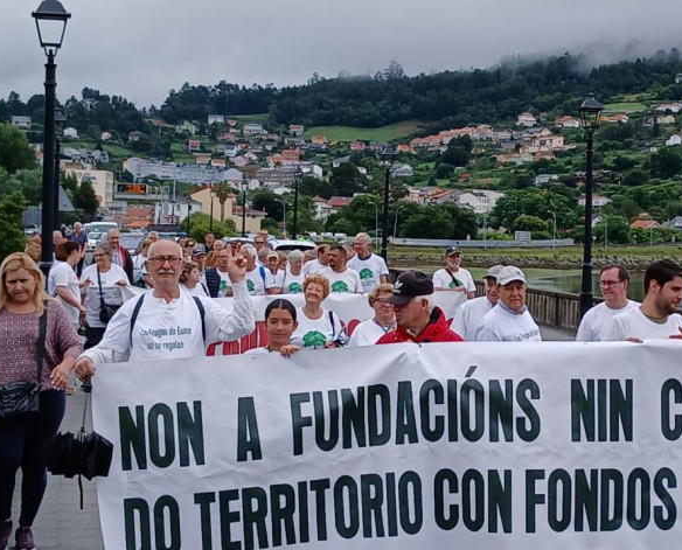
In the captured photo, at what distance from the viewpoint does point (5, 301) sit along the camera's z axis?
7.14m

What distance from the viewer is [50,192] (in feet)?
58.6

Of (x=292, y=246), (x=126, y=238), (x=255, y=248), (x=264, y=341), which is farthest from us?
(x=126, y=238)

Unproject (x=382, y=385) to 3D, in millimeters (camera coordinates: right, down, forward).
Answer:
(217, 577, 6345)

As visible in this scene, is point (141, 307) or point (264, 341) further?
point (264, 341)

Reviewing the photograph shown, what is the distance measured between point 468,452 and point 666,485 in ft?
3.66

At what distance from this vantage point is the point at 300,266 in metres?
16.4

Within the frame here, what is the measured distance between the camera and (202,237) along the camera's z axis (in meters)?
78.4

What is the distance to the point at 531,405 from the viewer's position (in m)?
6.46

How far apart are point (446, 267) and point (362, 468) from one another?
856 cm

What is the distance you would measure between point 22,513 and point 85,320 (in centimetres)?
646

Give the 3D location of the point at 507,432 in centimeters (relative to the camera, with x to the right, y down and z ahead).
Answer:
(88, 83, 642)

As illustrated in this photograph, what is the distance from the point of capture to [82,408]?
12593 millimetres

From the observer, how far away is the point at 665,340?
661 centimetres

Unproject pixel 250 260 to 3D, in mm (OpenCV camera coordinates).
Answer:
(-1238, -194, 16749)

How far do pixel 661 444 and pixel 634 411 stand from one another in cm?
23

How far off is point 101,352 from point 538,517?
2515mm

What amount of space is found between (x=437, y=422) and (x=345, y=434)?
1.59 ft

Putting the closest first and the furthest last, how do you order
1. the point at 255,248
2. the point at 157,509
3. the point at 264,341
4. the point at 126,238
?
the point at 157,509
the point at 264,341
the point at 255,248
the point at 126,238

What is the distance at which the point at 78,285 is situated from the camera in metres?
13.8

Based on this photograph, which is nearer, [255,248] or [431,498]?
[431,498]

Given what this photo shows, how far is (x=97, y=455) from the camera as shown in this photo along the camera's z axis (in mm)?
6160
